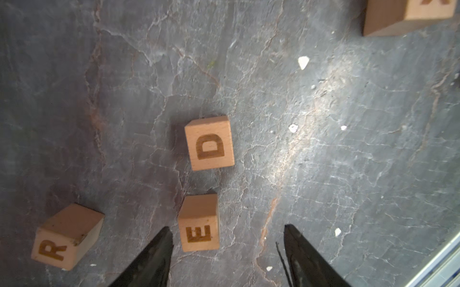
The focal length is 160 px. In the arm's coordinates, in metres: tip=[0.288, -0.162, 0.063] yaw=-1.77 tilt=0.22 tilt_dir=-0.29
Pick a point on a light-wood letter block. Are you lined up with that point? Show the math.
Light-wood letter block: pixel (198, 213)
Going straight down, the gripper lands at: (227, 184)
Offset right in the picture: about -0.022 m
Offset up in the picture: about -0.009 m
Picture right, in the arm's axes = (cos(yaw), sin(yaw)) = (cos(-1.77), sin(-1.77)) = (-0.198, -0.980)
Picture up, in the arm's axes = (-sin(yaw), cos(yaw)) = (0.980, -0.198)
Move = offset right * picture right + offset up * picture up = -0.022 * (-0.198, -0.980) + (-0.009) * (0.980, -0.198) = (-0.004, 0.023) m
Goal = tip + move = (0.288, -0.162) + (-0.004, 0.023) = (0.284, -0.139) m
Distance to move = sqrt((-0.004)^2 + 0.023^2) = 0.023 m
Lined up (within 0.02 m)? 0.023 >= 0.02, so no
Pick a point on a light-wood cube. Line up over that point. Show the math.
Light-wood cube: pixel (67, 234)
Going straight down, the gripper lands at: (227, 184)
Offset right in the picture: about -0.126 m
Offset up in the picture: about -0.024 m
Picture right, in the arm's axes = (cos(yaw), sin(yaw)) = (cos(-1.77), sin(-1.77)) = (-0.198, -0.980)
Picture up, in the arm's axes = (-sin(yaw), cos(yaw)) = (0.980, -0.198)
Move = offset right * picture right + offset up * picture up = -0.126 * (-0.198, -0.980) + (-0.024) * (0.980, -0.198) = (0.001, 0.128) m
Goal = tip + move = (0.288, -0.162) + (0.001, 0.128) = (0.289, -0.034) m
Distance to move = sqrt(0.001^2 + 0.128^2) = 0.128 m
Lined up before moving (within 0.02 m)? 0.128 >= 0.02, so no
